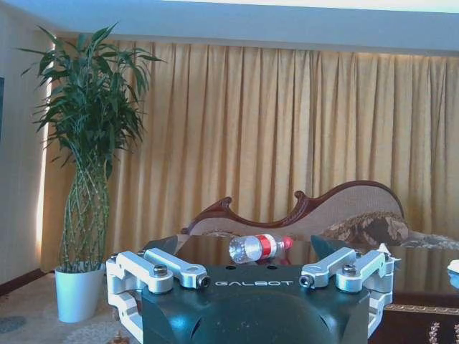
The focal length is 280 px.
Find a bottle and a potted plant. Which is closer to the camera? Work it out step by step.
Bottle: at (252, 247), depth ≈ 69.1 cm
Potted plant: at (91, 111), depth ≈ 189.7 cm
Comparison: 69.1 < 189.7
Closer: bottle
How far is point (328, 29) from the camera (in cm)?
220.4
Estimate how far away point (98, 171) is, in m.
2.04
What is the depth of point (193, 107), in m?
2.70
